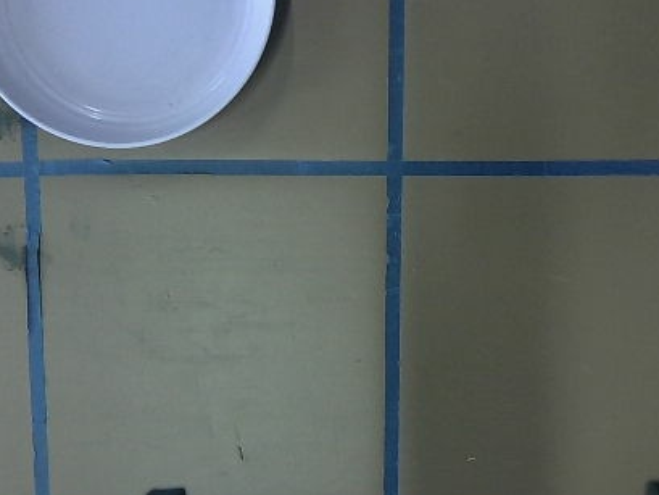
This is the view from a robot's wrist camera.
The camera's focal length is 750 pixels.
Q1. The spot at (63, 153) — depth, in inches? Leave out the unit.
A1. 19.6

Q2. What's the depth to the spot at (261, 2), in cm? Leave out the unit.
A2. 46.3

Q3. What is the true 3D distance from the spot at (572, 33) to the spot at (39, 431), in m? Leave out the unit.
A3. 0.445

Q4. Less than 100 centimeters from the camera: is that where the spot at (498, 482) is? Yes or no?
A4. yes

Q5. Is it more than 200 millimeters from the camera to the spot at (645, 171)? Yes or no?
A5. yes

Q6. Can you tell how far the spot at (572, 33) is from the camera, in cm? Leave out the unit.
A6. 47.1

